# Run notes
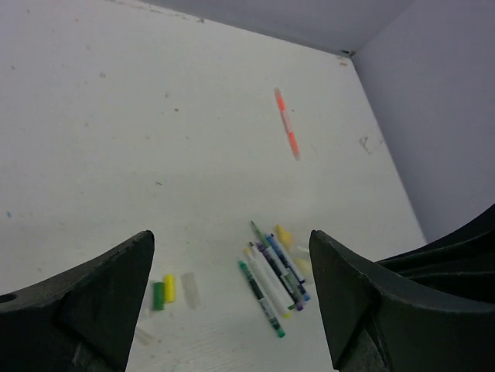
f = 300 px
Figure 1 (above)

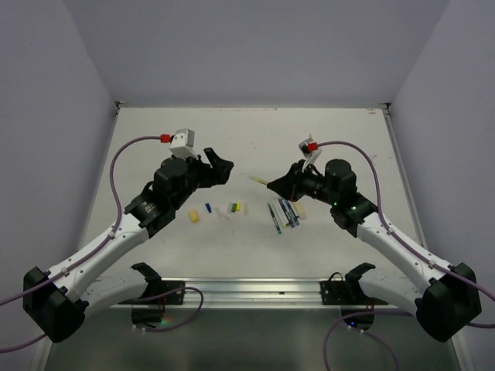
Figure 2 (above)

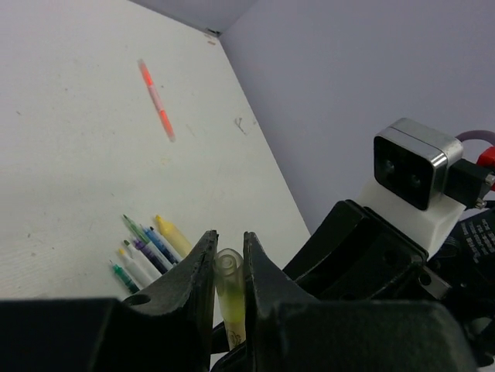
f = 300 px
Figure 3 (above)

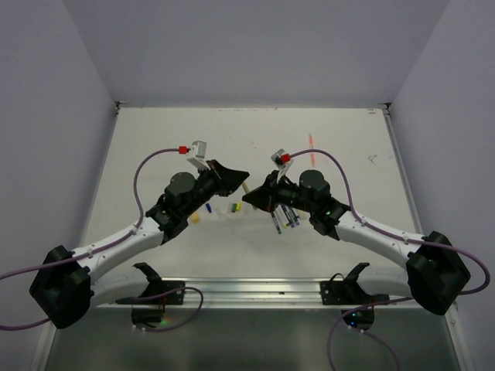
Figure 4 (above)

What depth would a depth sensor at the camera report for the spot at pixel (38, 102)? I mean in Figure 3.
Maybe 34.5 centimeters.
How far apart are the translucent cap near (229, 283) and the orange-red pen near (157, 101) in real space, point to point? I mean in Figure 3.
Roughly 43.9 centimeters in a straight line.
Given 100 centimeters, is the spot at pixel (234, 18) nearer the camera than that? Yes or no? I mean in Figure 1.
Yes.
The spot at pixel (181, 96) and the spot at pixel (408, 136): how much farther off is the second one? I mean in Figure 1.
by 28.6 centimeters
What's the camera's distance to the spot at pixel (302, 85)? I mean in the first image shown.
Looks like 65.1 centimeters.
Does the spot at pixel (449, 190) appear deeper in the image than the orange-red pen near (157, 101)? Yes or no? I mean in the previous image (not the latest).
No.
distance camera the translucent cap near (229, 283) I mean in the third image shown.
About 12.6 centimeters.
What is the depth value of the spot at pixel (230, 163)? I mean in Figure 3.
Roughly 59.6 centimeters from the viewpoint.
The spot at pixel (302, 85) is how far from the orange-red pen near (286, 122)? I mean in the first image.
About 12.8 centimeters.
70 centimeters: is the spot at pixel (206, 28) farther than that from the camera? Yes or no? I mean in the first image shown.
No.
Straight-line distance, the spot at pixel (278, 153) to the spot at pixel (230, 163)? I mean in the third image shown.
They're about 24.1 centimeters apart.
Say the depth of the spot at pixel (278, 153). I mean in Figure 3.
Depth: 80.6 centimeters.
